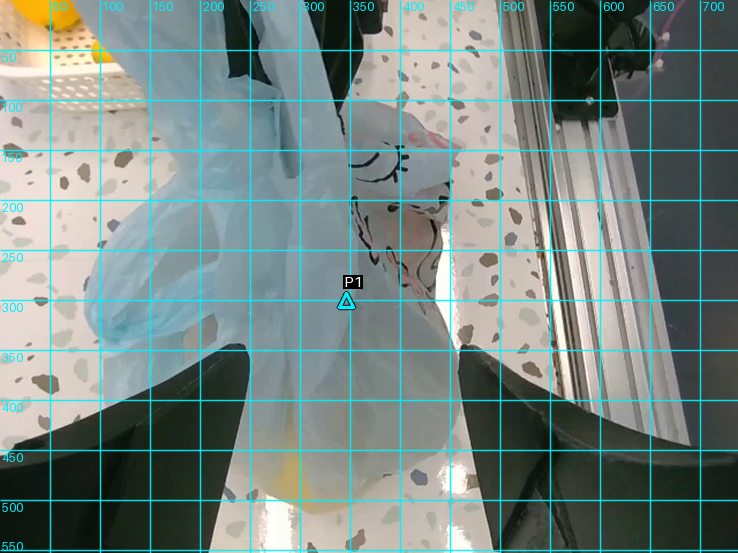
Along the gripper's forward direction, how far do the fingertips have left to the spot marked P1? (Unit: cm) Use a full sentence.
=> Moving straight along its axis, the tool tip reaches the level of the spot marked P1 after 2.8 cm.
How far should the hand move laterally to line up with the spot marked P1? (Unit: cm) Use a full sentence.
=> The off-center distance of the spot marked P1 from the gripper centerline is 0.3 cm left.
